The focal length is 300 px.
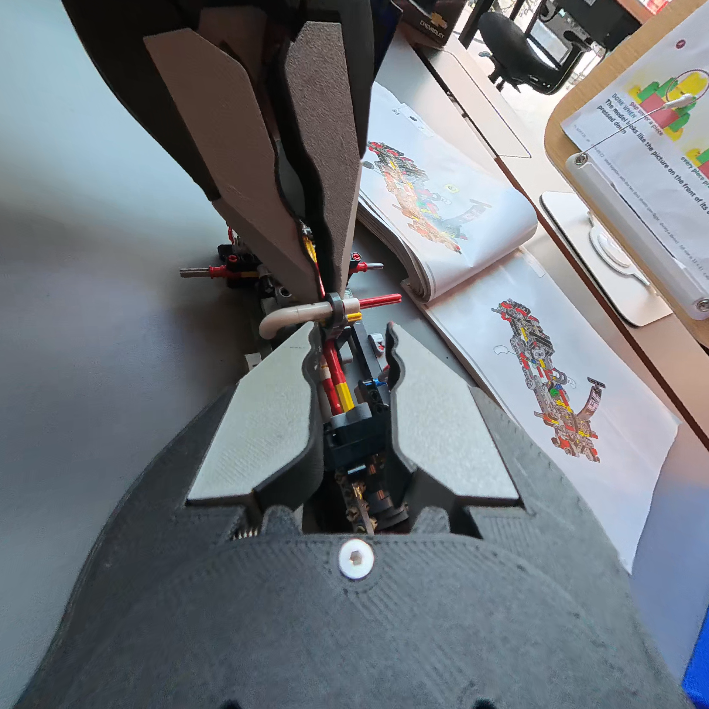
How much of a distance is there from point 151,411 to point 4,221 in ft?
0.43

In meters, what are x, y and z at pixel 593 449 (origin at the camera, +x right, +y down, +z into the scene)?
(0.202, 0.081, 0.252)

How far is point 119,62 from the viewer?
0.265 ft

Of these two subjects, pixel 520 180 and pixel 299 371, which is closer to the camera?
pixel 299 371

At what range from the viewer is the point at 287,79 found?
0.330 ft

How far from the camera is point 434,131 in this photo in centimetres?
38.4

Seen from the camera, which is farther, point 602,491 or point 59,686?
point 602,491

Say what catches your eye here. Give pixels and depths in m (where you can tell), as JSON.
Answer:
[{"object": "office chair", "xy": [518, 50], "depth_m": 1.699}, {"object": "printed sheet", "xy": [652, 134], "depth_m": 0.300}, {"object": "ring", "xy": [337, 307]}]

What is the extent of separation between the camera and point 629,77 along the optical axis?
30.4cm

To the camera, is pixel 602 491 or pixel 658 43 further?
pixel 658 43

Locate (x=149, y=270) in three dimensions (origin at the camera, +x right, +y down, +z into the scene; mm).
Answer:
(-122, -50, 176)

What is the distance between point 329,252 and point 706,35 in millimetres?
444

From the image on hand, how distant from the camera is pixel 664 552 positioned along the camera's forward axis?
0.24 meters

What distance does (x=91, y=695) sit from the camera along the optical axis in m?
0.04

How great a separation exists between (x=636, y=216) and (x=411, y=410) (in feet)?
1.24

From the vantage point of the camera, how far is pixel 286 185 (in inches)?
5.89

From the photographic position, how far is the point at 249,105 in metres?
0.10

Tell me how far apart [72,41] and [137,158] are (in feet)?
0.40
